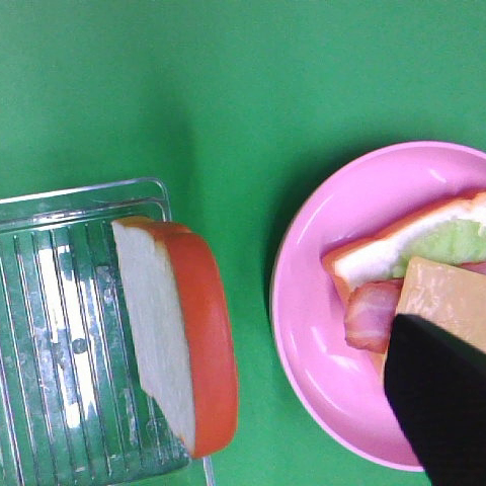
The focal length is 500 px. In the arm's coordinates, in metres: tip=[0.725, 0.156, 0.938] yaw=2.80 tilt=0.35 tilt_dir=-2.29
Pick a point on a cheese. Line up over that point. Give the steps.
Cheese: at (467, 303)
Spot straight below the gripper: (147, 279)
Gap right in the image ≈ 0.201 m
Gap up in the image ≈ -0.024 m
Image right, in the arm's axes = (cos(yaw), sin(yaw)) = (cos(2.80), sin(2.80)) = (-0.942, 0.335)
Image up, in the arm's axes = (-sin(yaw), cos(yaw)) = (-0.335, -0.942)
Move = gap right × image right + gap up × image up = 0.201 × (-0.942, 0.335) + (-0.024) × (-0.335, -0.942) = (-0.181, 0.090) m
New position = tip + move = (0.725, 0.156) + (-0.181, 0.090) = (0.544, 0.246) m
Distance to move = √((-0.181)² + 0.090²) = 0.202 m
Lined up to begin with (within 0.02 m)? 0.202 ≥ 0.02, so no
